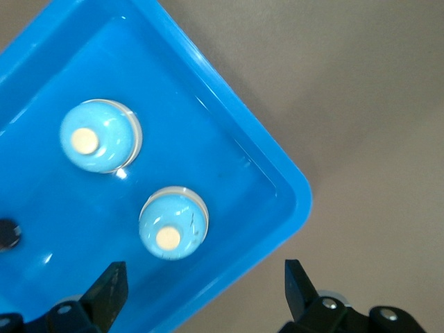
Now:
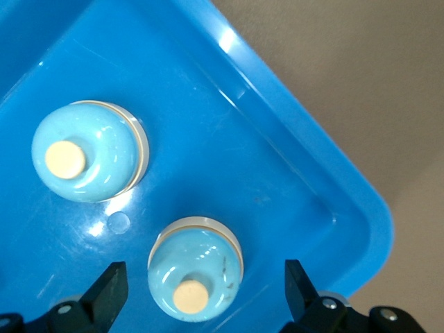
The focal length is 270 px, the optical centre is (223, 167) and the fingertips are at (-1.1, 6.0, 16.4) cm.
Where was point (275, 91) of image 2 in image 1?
[231, 100]
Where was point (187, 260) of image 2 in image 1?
[167, 215]
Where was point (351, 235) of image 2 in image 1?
[284, 203]
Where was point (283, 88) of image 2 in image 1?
[236, 98]
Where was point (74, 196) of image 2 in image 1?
[88, 167]
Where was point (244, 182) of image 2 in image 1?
[210, 163]
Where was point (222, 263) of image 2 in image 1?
[191, 217]
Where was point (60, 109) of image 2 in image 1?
[80, 106]
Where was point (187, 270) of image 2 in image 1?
[167, 221]
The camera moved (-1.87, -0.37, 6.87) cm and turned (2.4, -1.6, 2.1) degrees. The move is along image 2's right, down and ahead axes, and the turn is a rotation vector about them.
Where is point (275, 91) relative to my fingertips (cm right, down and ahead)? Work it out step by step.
In image 1: (231, 100)
Lens distortion: small
Without the rotation = (231, 100) rotated by (-2.4, 1.6, -2.1) degrees = (236, 111)
Shift in x = 236 - 275 = -39 px
Pixels from centre = 236 - 223 = 13 px
Depth = (focal length * move right - pixels from centre * move ahead) / shift = (270 * (-1.87) - 13 * 6.87) / (-39) = (-504.9 - 89.31) / (-39) = -594.21 / (-39) = 15.2 cm
Right of the camera = (x - centre x) * depth / focal length = (275 - 223) * 15.2 / 270 = 2.9 cm
Down from the camera = (y - centre y) * depth / focal length = (91 - 167) * 15.2 / 270 = -4.3 cm
Offset = (right, down, depth) - fingertips = (2.9, -4.3, 15.2) - (-1.1, 6.0, 16.4) = (4.0, -10.3, -1.2) cm
Would closing now pinch that exact spot? no
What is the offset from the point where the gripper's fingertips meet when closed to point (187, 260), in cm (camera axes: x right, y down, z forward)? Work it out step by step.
In image 1: (167, 215)
Lens distortion: small
Without the rotation = (167, 215) rotated by (-2.4, 1.6, -2.1) degrees = (176, 228)
Shift in y = 228 - 260 = -32 px
Pixels from centre = 228 - 167 = 61 px
Depth = (focal length * move down - pixels from centre * move ahead) / shift = (270 * (-0.37) - 61 * 6.87) / (-32) = (-99.9 - 419.07) / (-32) = -518.97 / (-32) = 16.2 cm
Right of the camera = (x - centre x) * depth / focal length = (187 - 223) * 16.2 / 270 = -2.2 cm
Down from the camera = (y - centre y) * depth / focal length = (260 - 167) * 16.2 / 270 = 5.6 cm
Offset = (right, down, depth) - fingertips = (-2.2, 5.6, 16.2) - (-1.1, 6.0, 16.4) = (-1.1, -0.4, -0.2) cm
Would closing now pinch that exact spot? yes
